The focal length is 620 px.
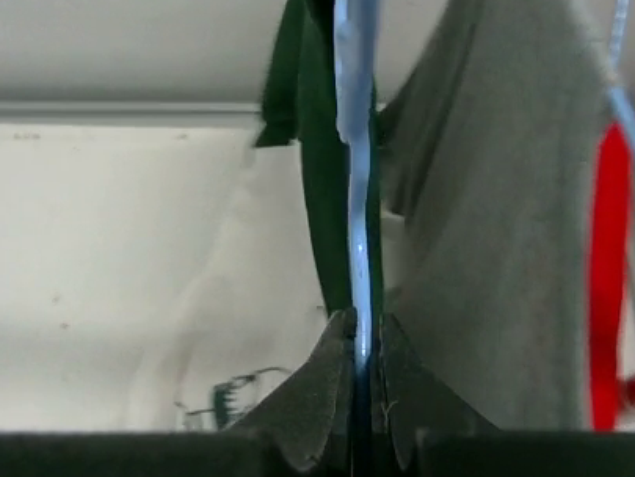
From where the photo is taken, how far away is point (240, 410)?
0.513 meters

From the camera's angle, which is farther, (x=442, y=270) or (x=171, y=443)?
(x=442, y=270)

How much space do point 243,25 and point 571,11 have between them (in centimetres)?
43.3

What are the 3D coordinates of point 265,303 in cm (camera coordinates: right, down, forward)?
(-4.7, 6.0, 57.9)

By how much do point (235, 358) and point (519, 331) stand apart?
33.8 cm

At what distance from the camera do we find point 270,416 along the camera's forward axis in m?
0.086

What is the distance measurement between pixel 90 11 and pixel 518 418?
1.718ft

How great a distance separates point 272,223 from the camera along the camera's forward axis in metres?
0.608

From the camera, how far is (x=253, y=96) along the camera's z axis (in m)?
0.690

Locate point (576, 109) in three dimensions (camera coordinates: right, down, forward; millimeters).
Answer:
(90, -45, 207)

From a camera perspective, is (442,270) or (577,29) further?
(442,270)

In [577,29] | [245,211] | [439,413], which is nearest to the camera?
[439,413]

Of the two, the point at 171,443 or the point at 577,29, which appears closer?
the point at 171,443

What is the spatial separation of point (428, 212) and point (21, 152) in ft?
1.430

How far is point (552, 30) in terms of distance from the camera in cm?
22.3

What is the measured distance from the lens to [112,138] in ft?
2.098

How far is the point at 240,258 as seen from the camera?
59.5cm

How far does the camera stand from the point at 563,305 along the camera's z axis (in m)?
0.214

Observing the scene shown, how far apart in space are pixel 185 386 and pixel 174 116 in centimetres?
28.3

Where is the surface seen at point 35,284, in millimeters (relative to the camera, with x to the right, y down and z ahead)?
(-257, 42, 583)

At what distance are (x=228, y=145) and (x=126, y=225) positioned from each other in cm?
12.8

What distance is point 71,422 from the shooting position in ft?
1.771

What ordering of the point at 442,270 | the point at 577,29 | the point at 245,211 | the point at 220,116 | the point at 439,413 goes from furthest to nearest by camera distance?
1. the point at 220,116
2. the point at 245,211
3. the point at 442,270
4. the point at 577,29
5. the point at 439,413
